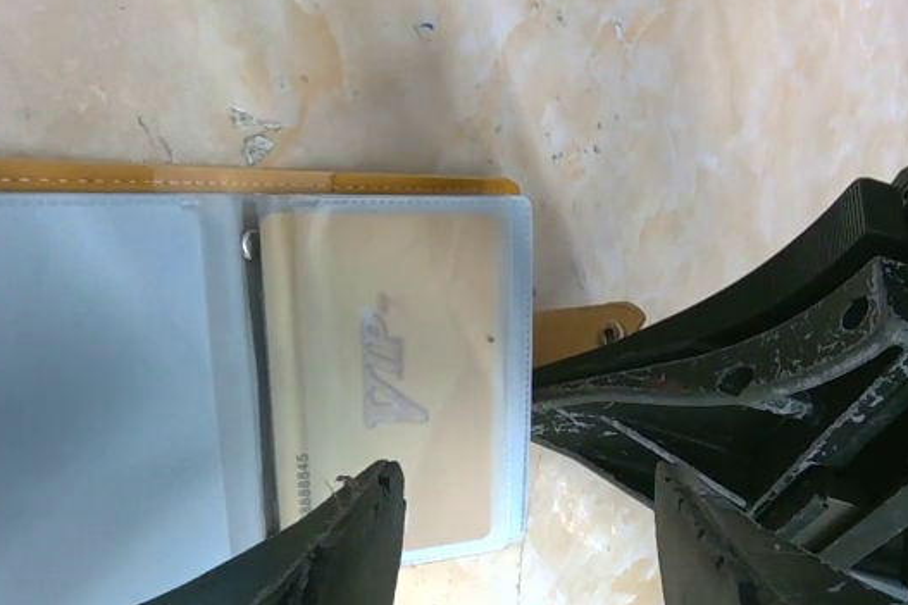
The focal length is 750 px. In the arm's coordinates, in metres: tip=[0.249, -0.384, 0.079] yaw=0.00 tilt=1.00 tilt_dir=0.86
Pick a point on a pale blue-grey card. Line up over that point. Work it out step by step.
Pale blue-grey card: at (43, 369)
Spot straight below the gripper: (390, 441)
Offset right in the picture ≈ -0.069 m
Offset up in the picture ≈ 0.025 m
Picture right, in the arm's axes = (cos(yaw), sin(yaw)) = (cos(0.00), sin(0.00)) = (1.000, 0.000)
Picture up, in the arm's axes = (-sin(yaw), cos(yaw)) = (0.000, 1.000)
Move = offset right * picture right + offset up * picture up = -0.069 * (1.000, 0.000) + 0.025 * (0.000, 1.000) = (-0.069, 0.025) m
New position = tip + move = (0.249, -0.384) + (-0.069, 0.025) = (0.180, -0.359) m
Length of the move = sqrt((-0.069)^2 + 0.025^2) = 0.073 m
Already lined up (within 0.02 m)? 0.073 >= 0.02, so no
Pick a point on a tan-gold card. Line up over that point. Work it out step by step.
Tan-gold card: at (388, 386)
Spot straight below the gripper: (390, 441)
Offset right in the picture ≈ 0.000 m
Offset up in the picture ≈ 0.014 m
Picture right, in the arm's axes = (cos(yaw), sin(yaw)) = (cos(0.00), sin(0.00)) = (1.000, 0.000)
Picture up, in the arm's axes = (-sin(yaw), cos(yaw)) = (0.000, 1.000)
Move = offset right * picture right + offset up * picture up = 0.000 * (1.000, 0.000) + 0.014 * (0.000, 1.000) = (0.000, 0.014) m
New position = tip + move = (0.249, -0.384) + (0.000, 0.014) = (0.249, -0.370) m
Length of the move = sqrt(0.000^2 + 0.014^2) = 0.014 m
Already lined up (within 0.02 m)? 0.014 < 0.02, so yes
